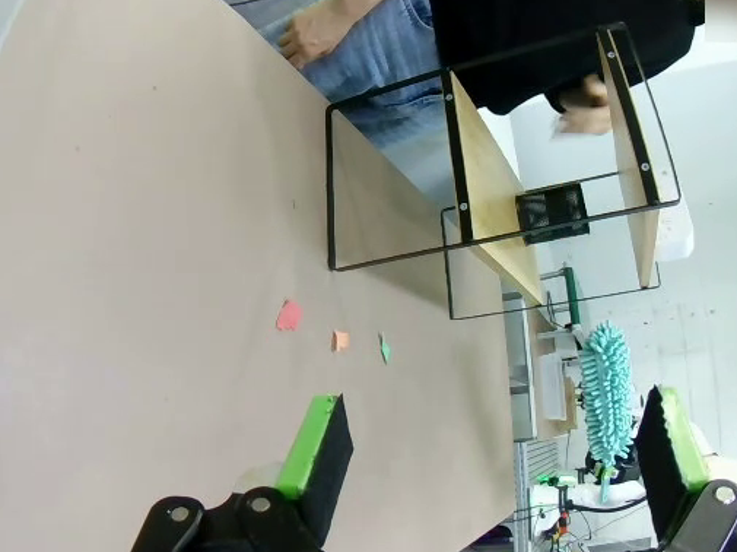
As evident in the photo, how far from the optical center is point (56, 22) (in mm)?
288

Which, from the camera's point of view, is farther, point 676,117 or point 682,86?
point 676,117

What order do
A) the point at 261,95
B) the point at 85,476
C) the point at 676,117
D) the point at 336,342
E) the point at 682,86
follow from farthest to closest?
the point at 676,117 → the point at 682,86 → the point at 336,342 → the point at 261,95 → the point at 85,476

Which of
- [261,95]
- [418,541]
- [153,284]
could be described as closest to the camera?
[153,284]

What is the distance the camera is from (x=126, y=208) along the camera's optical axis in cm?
33.6

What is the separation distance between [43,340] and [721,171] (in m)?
3.40

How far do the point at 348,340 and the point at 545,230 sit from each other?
341 mm

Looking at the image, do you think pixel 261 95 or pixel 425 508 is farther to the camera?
pixel 425 508

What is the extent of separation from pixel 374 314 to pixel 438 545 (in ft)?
1.23

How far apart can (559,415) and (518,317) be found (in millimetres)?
641

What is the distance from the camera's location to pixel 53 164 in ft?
0.93

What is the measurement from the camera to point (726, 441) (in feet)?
8.88

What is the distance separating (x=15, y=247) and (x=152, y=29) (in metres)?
0.22

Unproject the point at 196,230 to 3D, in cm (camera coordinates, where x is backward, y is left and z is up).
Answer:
(-39.5, 13.4, 3.5)

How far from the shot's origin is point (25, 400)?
24.6 centimetres

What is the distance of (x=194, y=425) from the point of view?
36.1cm

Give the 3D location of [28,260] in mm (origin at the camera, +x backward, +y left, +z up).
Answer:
(-263, 197, 7)

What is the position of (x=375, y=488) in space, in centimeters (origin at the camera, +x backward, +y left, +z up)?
(-57.8, -0.9, -24.6)

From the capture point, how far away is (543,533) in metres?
2.03

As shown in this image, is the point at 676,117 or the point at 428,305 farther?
the point at 676,117

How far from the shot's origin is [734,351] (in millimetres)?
2816

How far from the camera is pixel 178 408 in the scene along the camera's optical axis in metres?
0.35

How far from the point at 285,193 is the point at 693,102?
2.57 metres
